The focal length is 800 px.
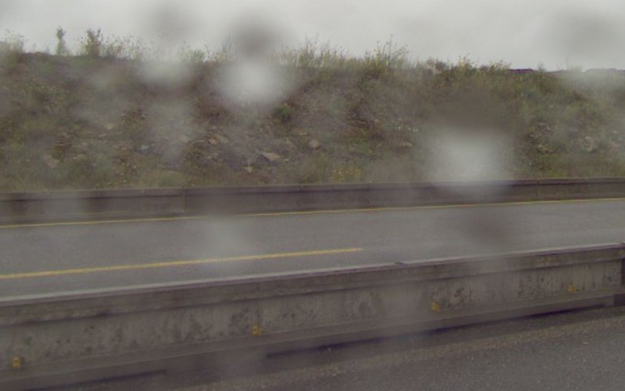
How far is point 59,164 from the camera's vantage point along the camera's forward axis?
18073mm

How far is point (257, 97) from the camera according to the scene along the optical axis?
79.8ft

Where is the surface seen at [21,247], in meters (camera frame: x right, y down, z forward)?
(-3.29, 0.56, 8.93)

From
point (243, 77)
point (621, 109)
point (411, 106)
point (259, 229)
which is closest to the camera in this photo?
point (259, 229)

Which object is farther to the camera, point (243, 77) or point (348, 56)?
point (348, 56)

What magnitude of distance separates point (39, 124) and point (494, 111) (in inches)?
634

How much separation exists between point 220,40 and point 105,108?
20.3 ft

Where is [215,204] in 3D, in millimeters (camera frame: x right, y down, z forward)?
(-1621, 139, 13237)

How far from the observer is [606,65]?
37663 millimetres

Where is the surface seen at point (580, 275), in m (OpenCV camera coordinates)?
(2.28, 0.64, 6.96)

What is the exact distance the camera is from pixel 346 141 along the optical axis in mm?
23792

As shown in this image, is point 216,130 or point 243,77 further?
point 243,77

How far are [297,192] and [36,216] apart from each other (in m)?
4.66

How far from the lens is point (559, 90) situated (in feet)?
106

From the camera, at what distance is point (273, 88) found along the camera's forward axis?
25.0 m

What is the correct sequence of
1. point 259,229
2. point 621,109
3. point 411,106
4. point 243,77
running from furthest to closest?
point 621,109 > point 411,106 > point 243,77 > point 259,229

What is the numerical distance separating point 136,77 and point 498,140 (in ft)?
40.1

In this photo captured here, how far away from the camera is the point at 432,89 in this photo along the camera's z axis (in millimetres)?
28715

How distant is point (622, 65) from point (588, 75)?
221 inches

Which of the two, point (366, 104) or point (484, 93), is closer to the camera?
point (366, 104)

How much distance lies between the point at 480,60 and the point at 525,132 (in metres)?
5.22

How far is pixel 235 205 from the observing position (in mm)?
13471

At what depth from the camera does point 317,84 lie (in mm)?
26036
